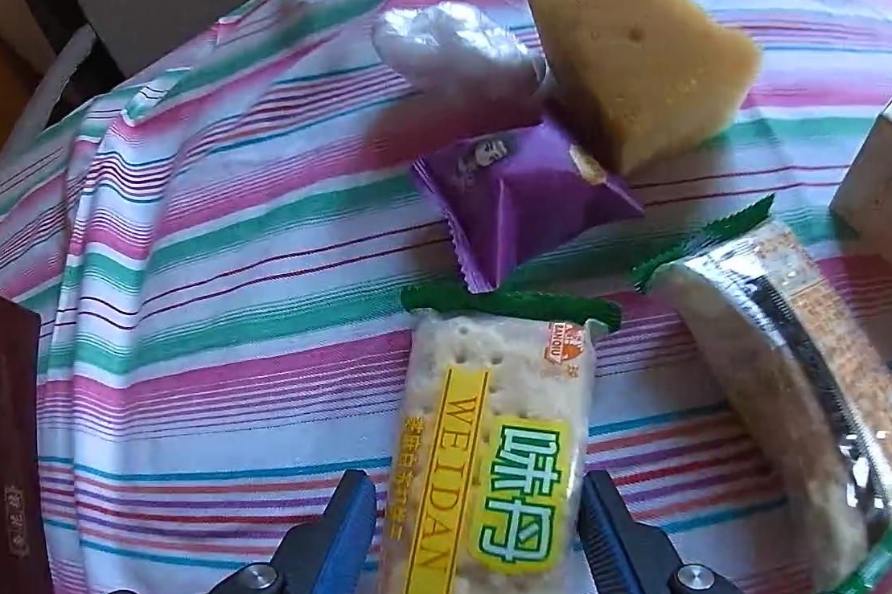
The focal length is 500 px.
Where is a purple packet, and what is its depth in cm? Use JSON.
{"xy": [515, 194], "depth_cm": 12.8}
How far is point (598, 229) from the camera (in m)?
0.15
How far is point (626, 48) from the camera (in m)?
0.12
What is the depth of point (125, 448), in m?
0.16
